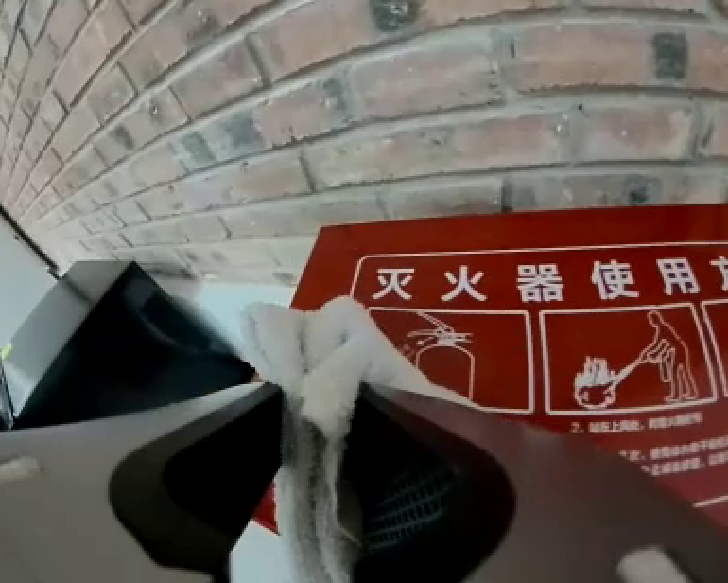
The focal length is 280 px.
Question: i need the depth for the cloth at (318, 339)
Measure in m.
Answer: 0.106

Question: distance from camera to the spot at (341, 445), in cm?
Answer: 9.7

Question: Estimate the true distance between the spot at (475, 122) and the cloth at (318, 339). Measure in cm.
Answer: 21.1

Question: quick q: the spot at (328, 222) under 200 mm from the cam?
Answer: Nope.

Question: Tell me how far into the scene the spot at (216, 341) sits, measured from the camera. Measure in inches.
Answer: 25.6

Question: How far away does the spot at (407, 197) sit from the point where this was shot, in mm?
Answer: 280

